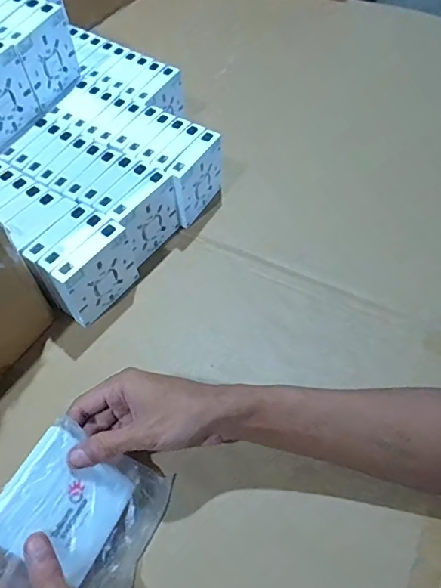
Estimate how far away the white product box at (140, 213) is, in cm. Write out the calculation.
Edge pixels: (158, 171), (138, 267)
Real size ≈ 11.2 cm
Size in pixels = √((158 − 138)² + (267 − 171)²) = 98 px
Focal length ≈ 470 px
Depth = focal length × real size ÷ size in pixels = 470 × 11.2 ÷ 98 = 53.7 cm
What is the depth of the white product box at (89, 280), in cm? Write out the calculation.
Edge pixels: (64, 304), (131, 248)
Real size ≈ 9.3 cm
Size in pixels = √((131 − 64)² + (304 − 248)²) = 87 px
Depth = focal length × real size ÷ size in pixels = 470 × 9.3 ÷ 87 = 50.2 cm
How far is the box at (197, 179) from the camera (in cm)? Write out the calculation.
Edge pixels: (209, 130), (184, 228)
Real size ≈ 12.3 cm
Size in pixels = √((209 − 184)² + (228 − 130)²) = 101 px
Depth = focal length × real size ÷ size in pixels = 470 × 12.3 ÷ 101 = 57.2 cm
